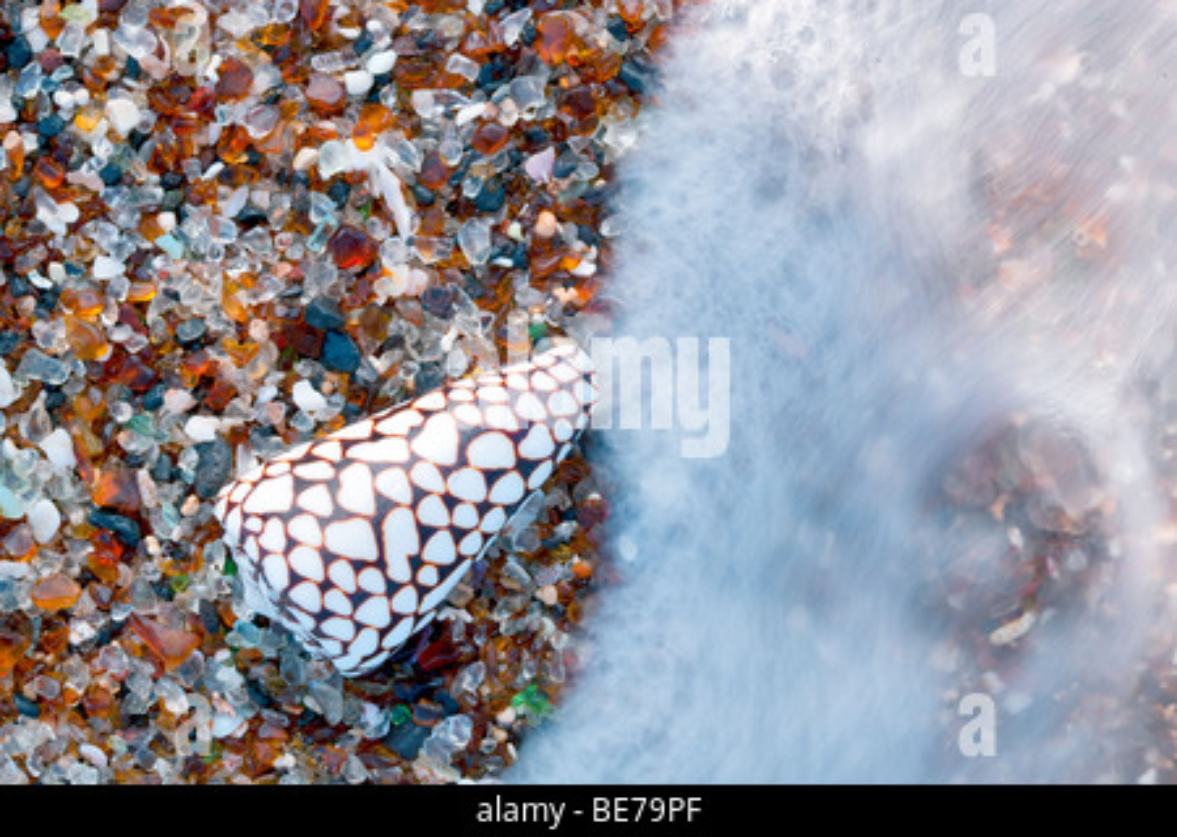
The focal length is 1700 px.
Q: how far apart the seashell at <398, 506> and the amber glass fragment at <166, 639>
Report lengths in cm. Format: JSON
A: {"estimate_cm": 5.0}
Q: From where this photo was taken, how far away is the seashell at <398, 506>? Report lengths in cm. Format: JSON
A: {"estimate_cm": 26.5}
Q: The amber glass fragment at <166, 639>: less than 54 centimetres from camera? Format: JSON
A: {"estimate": true}
